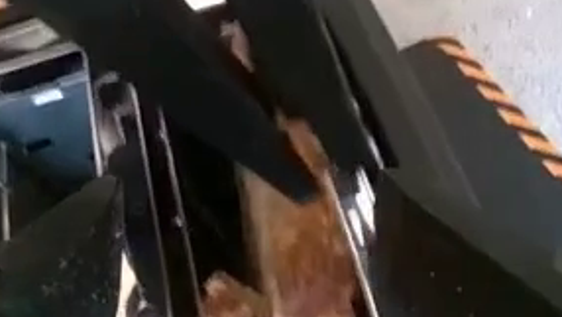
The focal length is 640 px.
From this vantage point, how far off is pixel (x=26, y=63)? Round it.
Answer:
About 0.15 m
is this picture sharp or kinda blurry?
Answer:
kinda blurry
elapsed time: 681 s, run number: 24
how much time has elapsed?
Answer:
681 s
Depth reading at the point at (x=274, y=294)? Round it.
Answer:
About 0.11 m
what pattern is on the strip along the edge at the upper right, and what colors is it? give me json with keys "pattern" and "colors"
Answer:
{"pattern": "diagonal stripes", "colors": ["orange", "black"]}
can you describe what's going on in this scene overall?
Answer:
it's a close-up view with big dark gripper-like parts filling much of the frame. between them there's something brownish and uneven in a narrow space with shiny metal edges. a pale speckled surface shows in the upper right corner.
